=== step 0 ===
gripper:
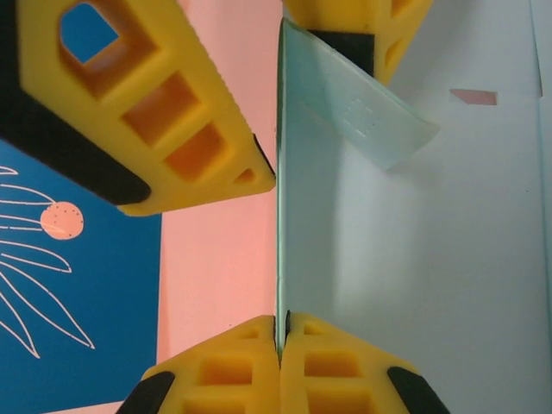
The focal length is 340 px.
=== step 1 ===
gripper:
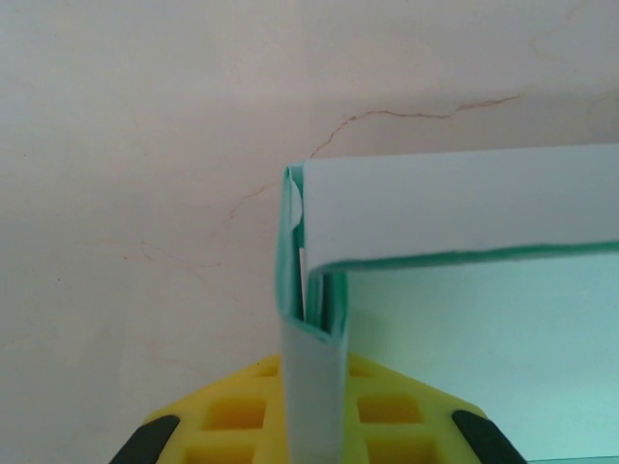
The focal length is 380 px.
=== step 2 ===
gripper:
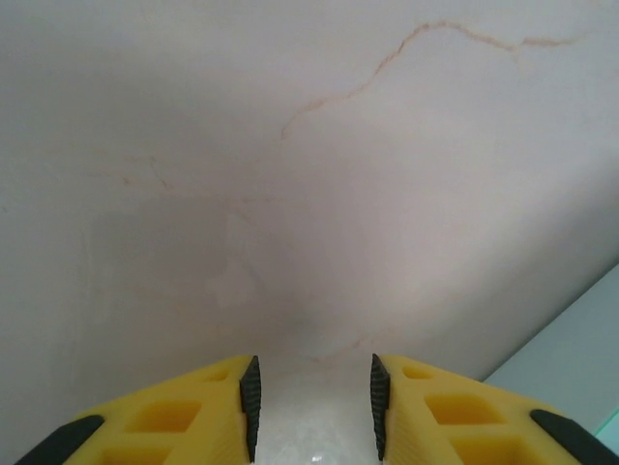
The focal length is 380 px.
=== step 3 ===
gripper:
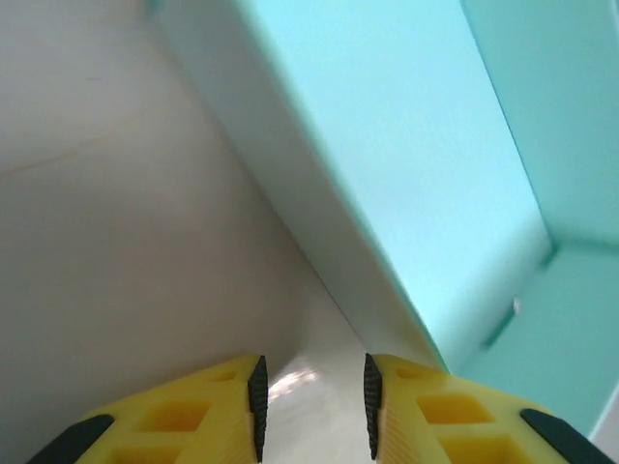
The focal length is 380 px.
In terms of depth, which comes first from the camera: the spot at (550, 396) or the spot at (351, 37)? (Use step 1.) The spot at (550, 396).
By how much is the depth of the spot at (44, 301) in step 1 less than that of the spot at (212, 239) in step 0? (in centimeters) 22.9 cm.
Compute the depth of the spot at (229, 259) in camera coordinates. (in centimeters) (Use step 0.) 38.0 cm.
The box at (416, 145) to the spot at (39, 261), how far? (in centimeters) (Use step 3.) 10.5 cm.
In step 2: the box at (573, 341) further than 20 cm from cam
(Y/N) N.
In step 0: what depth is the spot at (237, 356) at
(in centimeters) 7.1 cm.
